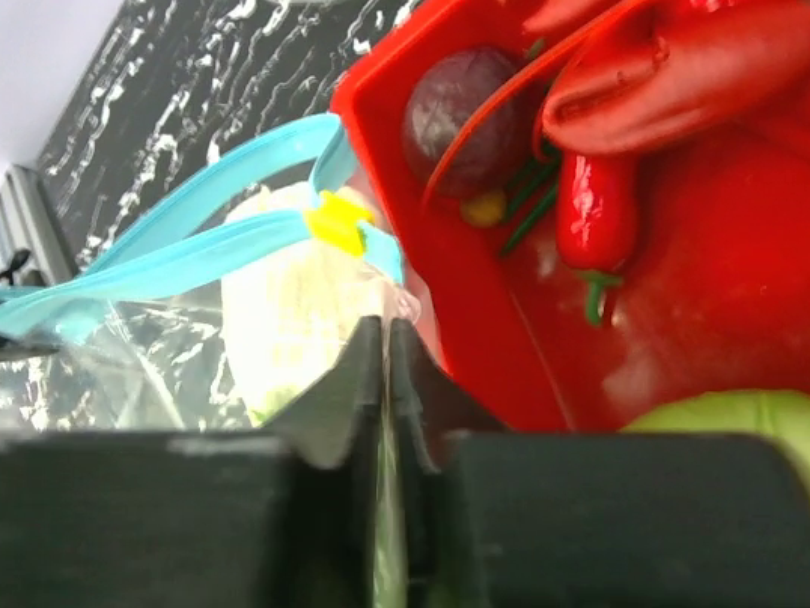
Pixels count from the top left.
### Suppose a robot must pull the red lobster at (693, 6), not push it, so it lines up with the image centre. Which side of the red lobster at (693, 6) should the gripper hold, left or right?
Left.

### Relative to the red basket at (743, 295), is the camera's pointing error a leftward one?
Yes.

